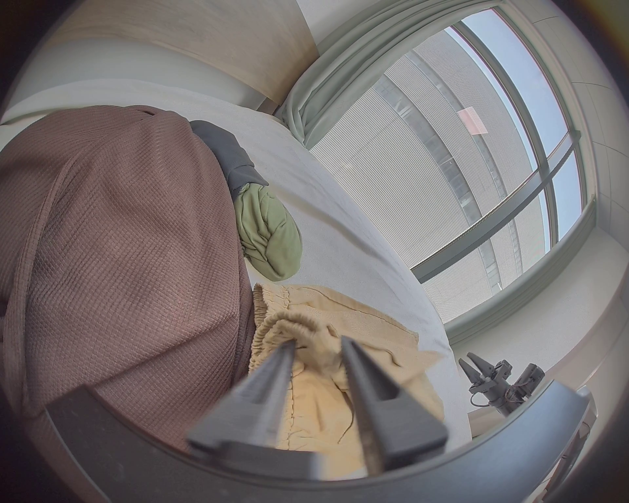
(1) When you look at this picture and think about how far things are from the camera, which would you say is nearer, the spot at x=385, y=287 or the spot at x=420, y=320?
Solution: spot at x=385, y=287
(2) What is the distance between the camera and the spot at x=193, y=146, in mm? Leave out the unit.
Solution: 129
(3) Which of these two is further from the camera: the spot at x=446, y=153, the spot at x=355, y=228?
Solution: spot at x=446, y=153
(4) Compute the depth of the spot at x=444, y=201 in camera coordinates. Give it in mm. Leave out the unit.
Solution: 1035
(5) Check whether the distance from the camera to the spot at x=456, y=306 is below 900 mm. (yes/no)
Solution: No.
